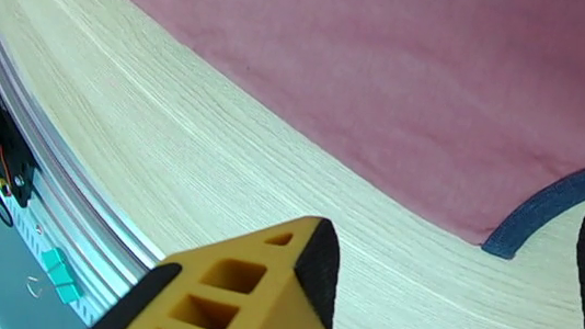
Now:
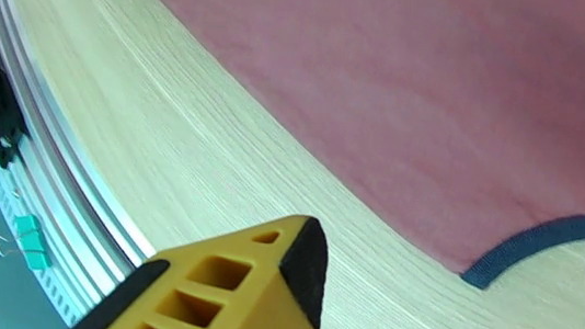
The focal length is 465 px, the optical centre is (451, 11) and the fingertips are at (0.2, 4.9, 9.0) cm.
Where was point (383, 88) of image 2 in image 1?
[368, 49]
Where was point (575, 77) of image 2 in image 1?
[580, 4]
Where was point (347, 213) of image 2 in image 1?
[351, 193]
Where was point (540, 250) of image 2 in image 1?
[566, 207]
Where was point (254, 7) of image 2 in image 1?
out of view
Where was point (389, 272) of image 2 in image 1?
[406, 251]
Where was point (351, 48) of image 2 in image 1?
[326, 11]
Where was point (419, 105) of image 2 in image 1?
[408, 63]
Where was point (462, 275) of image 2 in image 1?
[482, 246]
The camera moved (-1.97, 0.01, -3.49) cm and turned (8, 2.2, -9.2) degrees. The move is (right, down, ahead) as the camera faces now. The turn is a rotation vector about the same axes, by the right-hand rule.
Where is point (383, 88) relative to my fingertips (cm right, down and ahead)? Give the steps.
Same point in image 1: (368, 49)
Lens distortion: small
Corrected for the turn = (368, 49) rotated by (-8, -2.2, 9.2) degrees = (337, 100)
Disparity in x = 337 − 383 = -46 px
Pixels from centre = 337 − 451 = -114 px
Depth = (focal length × move right − pixels from centre × move ahead) / disparity = (465 × (-1.97) − (-114) × (-3.49)) / (-46) = (-916.05 − 397.86) / (-46) = -1313.91 / (-46) = 28.6 cm
Right of the camera = (x − centre x) × depth / focal length = (383 − 451) × 28.6 / 465 = -4.2 cm
Down from the camera = (y − centre y) × depth / focal length = (88 − 11) × 28.6 / 465 = 4.7 cm
Offset = (right, down, depth) − fingertips = (-4.2, 4.7, 28.6) − (0.2, 4.9, 9.0) = (-4.4, -0.2, 19.6) cm
Is that point where the fingertips would close? no
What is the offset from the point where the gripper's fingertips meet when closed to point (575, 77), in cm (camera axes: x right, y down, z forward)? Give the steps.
Same point in image 1: (580, 4)
Lens distortion: small, but the shift is too small to rely on once the turn is undone
Depth by eye ≈ 27.8 cm
Right of the camera ≈ 7.7 cm
Down from the camera ≈ 4.1 cm
Offset = (right, down, depth) − fingertips = (7.7, 4.1, 27.8) − (0.2, 4.9, 9.0) = (7.5, -0.8, 18.8) cm
Is that point where the fingertips would close? no
